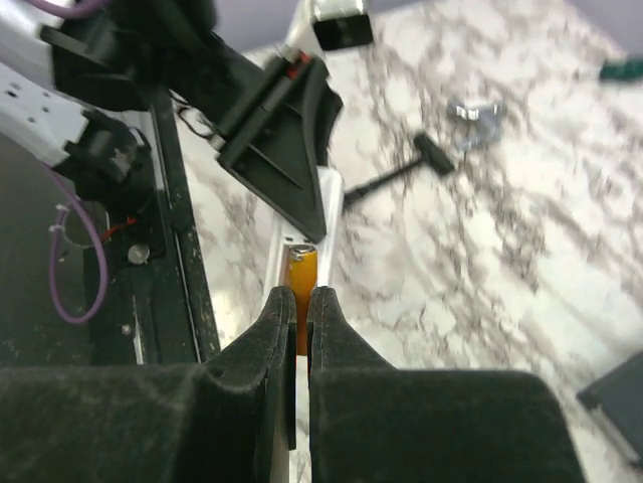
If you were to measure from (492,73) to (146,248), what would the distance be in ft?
1.92

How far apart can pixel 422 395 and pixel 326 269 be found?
9.67 inches

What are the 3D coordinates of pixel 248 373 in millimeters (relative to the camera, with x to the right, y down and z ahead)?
(-14, 23, 71)

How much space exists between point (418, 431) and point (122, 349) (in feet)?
1.72

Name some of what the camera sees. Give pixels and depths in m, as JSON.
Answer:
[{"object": "orange battery", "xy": [301, 272], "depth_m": 0.137}]

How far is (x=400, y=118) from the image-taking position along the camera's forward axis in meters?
0.60

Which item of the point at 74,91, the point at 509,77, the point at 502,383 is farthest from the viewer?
the point at 509,77

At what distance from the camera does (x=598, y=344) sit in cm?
43.5

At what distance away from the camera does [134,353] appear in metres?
0.47

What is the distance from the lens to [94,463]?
29mm

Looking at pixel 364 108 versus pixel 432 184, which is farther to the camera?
pixel 364 108

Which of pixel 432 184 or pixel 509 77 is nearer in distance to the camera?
pixel 432 184

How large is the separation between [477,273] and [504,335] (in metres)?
0.08

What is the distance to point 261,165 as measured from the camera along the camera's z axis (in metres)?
0.28

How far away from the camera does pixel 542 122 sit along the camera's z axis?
573mm

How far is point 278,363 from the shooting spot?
77 mm

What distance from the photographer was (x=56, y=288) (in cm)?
51.6

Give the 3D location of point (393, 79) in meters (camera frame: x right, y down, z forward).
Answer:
(0.111, -0.263, 0.633)
